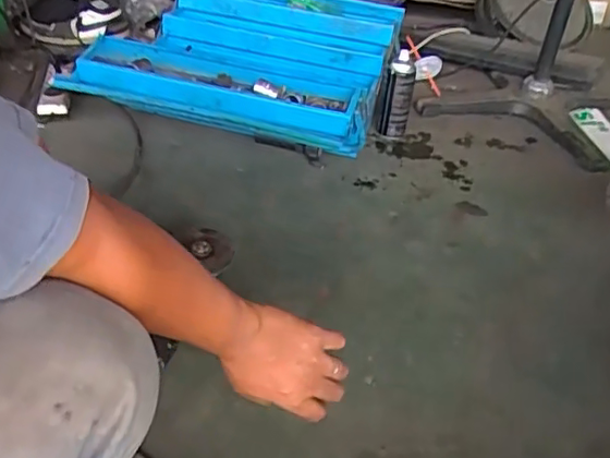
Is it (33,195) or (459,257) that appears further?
(459,257)

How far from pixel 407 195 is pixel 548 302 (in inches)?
13.79

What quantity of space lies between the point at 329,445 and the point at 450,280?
1.264ft

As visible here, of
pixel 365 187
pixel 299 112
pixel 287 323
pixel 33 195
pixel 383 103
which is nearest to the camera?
pixel 33 195

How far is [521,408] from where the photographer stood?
83.9 cm

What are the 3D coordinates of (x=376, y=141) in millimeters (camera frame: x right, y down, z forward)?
(156, -191, 1393)

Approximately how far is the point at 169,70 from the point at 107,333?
3.234 feet

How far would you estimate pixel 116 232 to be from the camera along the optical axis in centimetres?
38.3

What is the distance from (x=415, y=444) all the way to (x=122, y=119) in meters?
0.925

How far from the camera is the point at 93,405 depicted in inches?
13.01

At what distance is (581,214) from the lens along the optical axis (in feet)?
3.718

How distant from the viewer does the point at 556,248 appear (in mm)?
1085

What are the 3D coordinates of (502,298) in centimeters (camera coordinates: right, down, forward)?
(31.3, 11.0, 101.3)

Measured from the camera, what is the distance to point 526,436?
80.7 cm

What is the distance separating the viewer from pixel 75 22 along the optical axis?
1659mm

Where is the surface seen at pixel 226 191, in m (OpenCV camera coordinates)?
(-0.152, -0.072, 1.228)

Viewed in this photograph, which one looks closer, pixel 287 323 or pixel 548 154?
pixel 287 323

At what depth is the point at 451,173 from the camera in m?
1.309

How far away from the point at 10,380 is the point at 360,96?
920mm

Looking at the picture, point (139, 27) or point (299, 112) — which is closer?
point (299, 112)

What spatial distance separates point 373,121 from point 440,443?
2.705 ft

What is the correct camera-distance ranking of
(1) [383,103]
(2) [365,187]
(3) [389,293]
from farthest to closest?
1. (1) [383,103]
2. (2) [365,187]
3. (3) [389,293]

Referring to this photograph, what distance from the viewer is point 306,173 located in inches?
51.74
